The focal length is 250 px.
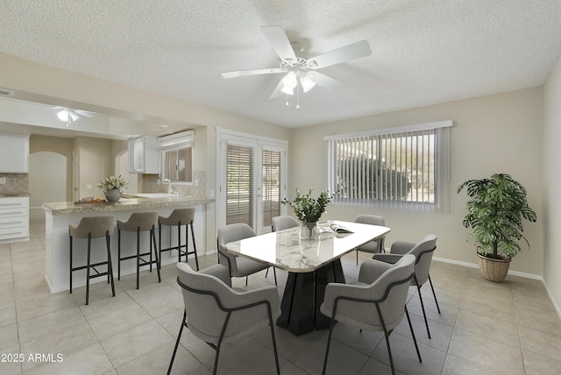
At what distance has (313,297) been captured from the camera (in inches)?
86.0

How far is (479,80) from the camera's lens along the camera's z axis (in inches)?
120

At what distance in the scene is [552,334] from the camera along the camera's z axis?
2.14 meters

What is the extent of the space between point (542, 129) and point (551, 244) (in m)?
1.51

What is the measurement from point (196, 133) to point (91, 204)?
79.6 inches

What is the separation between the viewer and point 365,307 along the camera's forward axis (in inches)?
60.5

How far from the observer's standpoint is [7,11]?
184cm

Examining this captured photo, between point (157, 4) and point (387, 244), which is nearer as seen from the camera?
point (157, 4)

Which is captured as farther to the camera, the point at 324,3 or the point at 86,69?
the point at 86,69

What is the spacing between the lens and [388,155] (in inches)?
174

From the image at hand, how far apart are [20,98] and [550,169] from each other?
613cm

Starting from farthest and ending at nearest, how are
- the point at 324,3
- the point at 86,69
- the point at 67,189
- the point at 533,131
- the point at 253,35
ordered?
the point at 67,189 → the point at 533,131 → the point at 86,69 → the point at 253,35 → the point at 324,3

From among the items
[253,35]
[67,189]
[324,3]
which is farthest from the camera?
[67,189]

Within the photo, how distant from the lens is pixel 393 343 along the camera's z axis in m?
2.03

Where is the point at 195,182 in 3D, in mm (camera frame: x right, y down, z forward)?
(-1557, -89, 4559)

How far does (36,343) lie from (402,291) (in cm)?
284

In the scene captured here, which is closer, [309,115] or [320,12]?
[320,12]

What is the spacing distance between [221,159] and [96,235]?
7.35 ft

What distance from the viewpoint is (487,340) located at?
2.06m

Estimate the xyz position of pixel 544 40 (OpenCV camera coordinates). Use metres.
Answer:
(2.32, -1.29, 2.17)

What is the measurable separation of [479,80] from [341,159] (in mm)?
2456

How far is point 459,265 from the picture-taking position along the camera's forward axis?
381 cm

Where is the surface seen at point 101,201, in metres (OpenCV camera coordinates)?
(-2.51, 0.20, 3.46)
